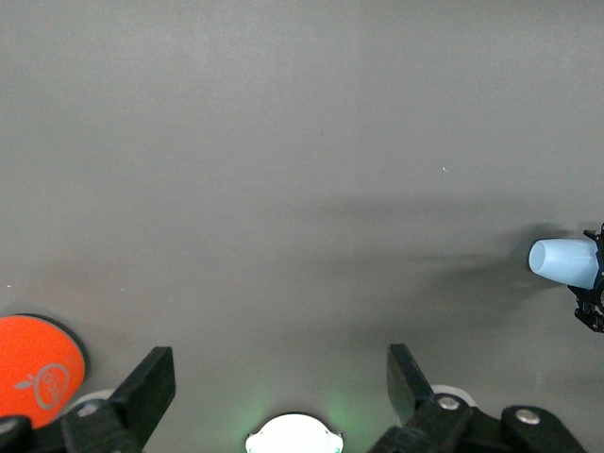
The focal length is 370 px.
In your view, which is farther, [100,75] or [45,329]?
[45,329]

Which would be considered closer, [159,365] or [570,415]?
[159,365]

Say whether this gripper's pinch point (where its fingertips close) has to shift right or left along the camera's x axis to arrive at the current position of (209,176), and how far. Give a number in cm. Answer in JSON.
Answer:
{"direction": "left", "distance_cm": 13.0}

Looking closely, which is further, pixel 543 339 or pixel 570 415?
pixel 570 415

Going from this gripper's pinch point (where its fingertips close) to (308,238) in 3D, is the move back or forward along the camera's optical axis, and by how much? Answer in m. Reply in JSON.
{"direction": "forward", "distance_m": 0.413}

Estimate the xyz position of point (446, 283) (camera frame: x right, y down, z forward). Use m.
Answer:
(0.237, 0.088, 0.608)

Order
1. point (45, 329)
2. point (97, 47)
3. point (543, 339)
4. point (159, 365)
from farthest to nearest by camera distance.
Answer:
point (543, 339) > point (45, 329) > point (97, 47) > point (159, 365)

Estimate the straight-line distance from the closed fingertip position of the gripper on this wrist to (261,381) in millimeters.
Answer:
551

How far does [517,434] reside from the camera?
91mm

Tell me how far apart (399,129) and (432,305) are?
0.983 feet

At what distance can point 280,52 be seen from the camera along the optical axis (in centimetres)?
48.9

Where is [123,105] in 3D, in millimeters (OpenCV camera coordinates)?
(-254, -175, 507)

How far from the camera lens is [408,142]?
53.2 centimetres

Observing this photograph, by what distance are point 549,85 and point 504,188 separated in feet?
0.500

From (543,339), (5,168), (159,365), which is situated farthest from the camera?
(543,339)

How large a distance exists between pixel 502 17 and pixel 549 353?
0.566m

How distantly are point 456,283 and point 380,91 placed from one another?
0.334 meters

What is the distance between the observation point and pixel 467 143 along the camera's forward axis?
534mm

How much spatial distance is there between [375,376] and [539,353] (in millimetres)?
300

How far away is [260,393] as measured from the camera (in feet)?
2.214

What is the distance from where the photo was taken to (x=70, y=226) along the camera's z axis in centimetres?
56.3

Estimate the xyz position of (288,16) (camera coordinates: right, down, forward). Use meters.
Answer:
(-0.022, -0.280, 0.476)

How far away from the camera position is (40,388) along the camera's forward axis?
53.3 cm

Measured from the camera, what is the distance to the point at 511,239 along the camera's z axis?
0.585 meters

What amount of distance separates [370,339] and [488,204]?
0.975 ft

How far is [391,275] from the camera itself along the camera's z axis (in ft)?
1.972

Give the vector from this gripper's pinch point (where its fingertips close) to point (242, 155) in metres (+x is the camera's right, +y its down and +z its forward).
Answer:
(-0.081, -0.172, 0.369)
